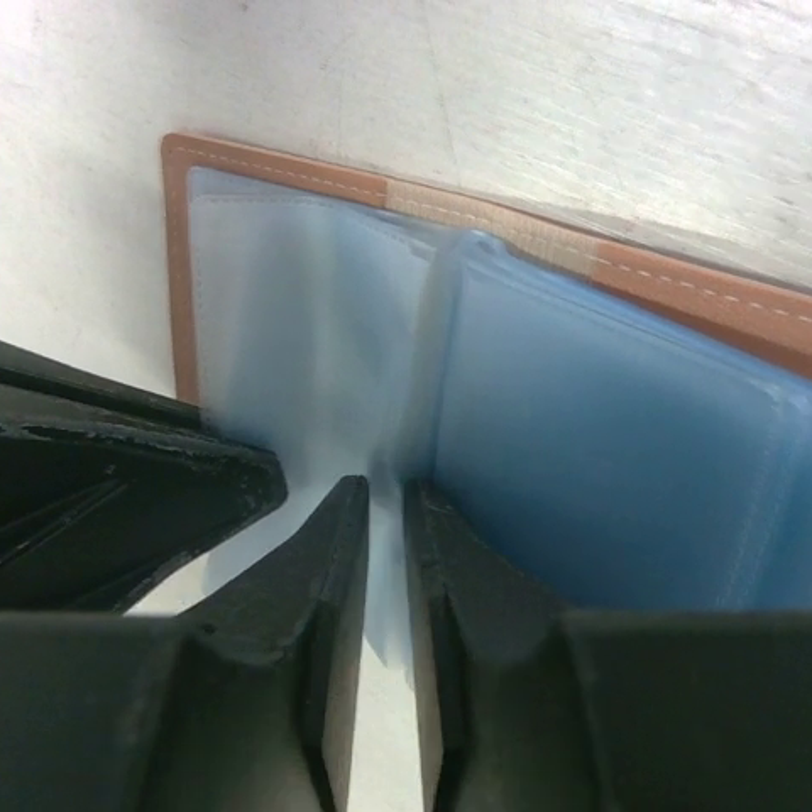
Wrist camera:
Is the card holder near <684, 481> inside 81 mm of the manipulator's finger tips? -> Yep.
